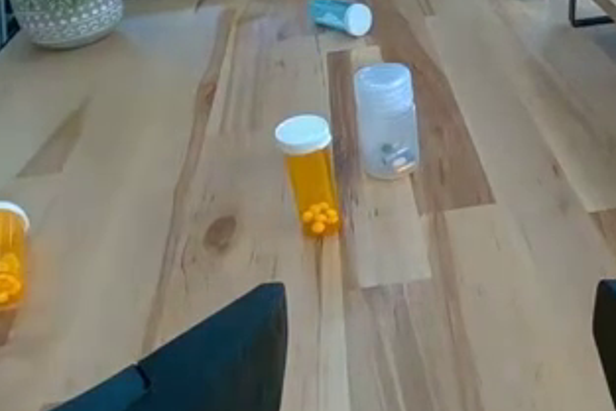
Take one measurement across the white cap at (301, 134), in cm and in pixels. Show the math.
True size ≈ 2.7 cm
Endpoints: (276, 140), (330, 129)
Size in the image = √((330 - 276)² + (140 - 129)²) = 55 px
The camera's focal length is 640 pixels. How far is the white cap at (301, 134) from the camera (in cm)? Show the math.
Distance from the camera = focal length · true size / size in the image = 640 · 2.7 / 55 = 31.4 cm
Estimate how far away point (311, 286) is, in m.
0.314
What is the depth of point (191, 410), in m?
0.066
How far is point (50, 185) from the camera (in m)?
0.410
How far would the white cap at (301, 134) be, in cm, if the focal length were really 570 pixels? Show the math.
Distance from the camera = focal length · true size / size in the image = 570 · 2.7 / 55 = 28.0 cm
